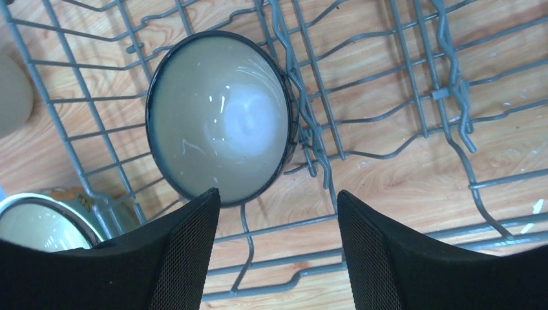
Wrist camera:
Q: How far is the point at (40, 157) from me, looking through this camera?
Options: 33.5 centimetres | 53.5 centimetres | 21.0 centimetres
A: 33.5 centimetres
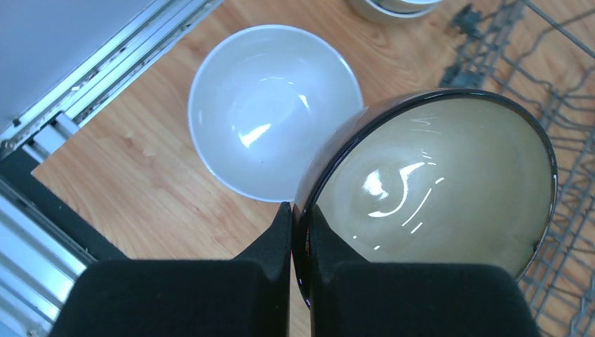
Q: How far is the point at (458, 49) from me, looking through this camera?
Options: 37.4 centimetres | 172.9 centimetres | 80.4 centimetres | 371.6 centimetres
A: 37.4 centimetres
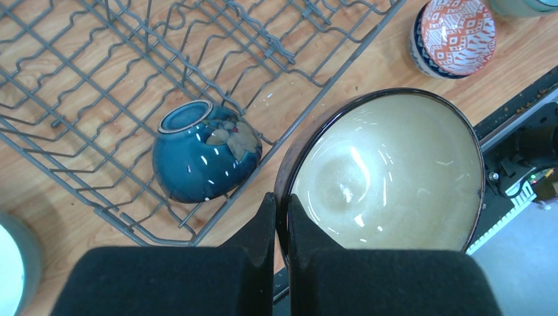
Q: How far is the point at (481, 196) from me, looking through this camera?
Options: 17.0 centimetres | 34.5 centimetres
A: 17.0 centimetres
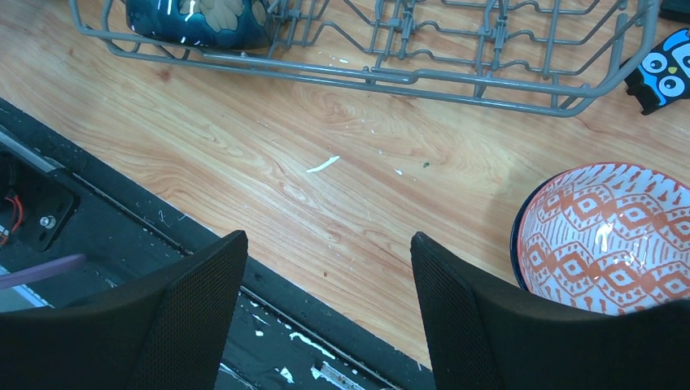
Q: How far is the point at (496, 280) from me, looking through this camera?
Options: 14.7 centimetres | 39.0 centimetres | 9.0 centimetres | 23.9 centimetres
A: 9.0 centimetres
